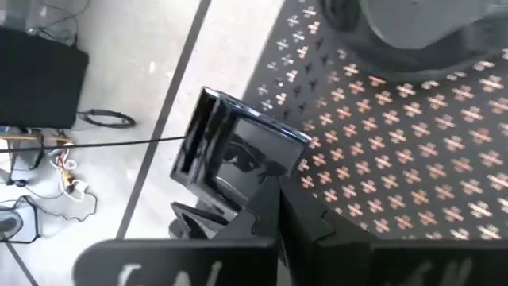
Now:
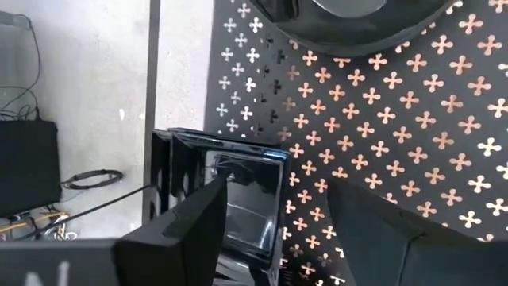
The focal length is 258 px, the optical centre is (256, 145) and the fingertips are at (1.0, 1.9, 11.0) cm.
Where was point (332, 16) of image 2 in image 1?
[379, 41]
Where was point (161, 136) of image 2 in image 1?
[208, 93]
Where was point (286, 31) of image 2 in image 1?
[340, 43]
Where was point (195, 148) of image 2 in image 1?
[234, 113]
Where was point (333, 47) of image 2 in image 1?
[375, 66]
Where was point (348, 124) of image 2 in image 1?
[364, 134]
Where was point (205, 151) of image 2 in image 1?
[239, 119]
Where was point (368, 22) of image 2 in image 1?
[409, 56]
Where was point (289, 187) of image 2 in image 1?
[298, 170]
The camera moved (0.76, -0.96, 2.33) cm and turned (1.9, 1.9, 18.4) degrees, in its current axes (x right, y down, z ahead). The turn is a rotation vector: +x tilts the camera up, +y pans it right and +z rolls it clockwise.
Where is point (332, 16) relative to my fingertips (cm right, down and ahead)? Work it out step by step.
In image 1: (379, 41)
Lens distortion: small
With the camera's turn undone = (379, 41) rotated by (-1.9, -1.9, -18.4) degrees = (331, 21)
Shift in y = 21 - 16 = 5 px, too small to triangulate
Depth by eye: about 11.4 cm
Right of the camera = (x - centre x) * depth / focal length = (332 - 256) * 11.4 / 258 = 3.4 cm
Down from the camera = (y - centre y) * depth / focal length = (16 - 145) * 11.4 / 258 = -5.7 cm
From the fingertips = (right, down, depth) - fingertips = (3.4, -5.7, 11.4) - (1.0, 1.9, 11.0) = (2.4, -7.6, 0.4) cm
If I closed now, would that point be between the fingertips? no
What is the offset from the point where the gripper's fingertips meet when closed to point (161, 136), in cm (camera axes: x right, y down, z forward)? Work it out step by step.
In image 1: (208, 93)
Lens distortion: small
With the camera's turn undone = (208, 93) rotated by (-1.9, -1.9, -18.4) degrees = (187, 121)
Shift in x = 187 - 161 = 26 px
Pixels from centre = 187 - 256 = -69 px
Depth = (focal length * move right - pixels from centre * move ahead) / shift = (258 * 0.76 - (-69) * 2.33) / 26 = (196.08 - (-160.77)) / 26 = 356.85 / 26 = 13.7 cm
Right of the camera = (x - centre x) * depth / focal length = (161 - 256) * 13.7 / 258 = -5.0 cm
Down from the camera = (y - centre y) * depth / focal length = (136 - 145) * 13.7 / 258 = -0.5 cm
From the fingertips = (right, down, depth) - fingertips = (-5.0, -0.5, 13.7) - (1.0, 1.9, 11.0) = (-6.0, -2.4, 2.7) cm
If I closed now, would that point be between the fingertips? no
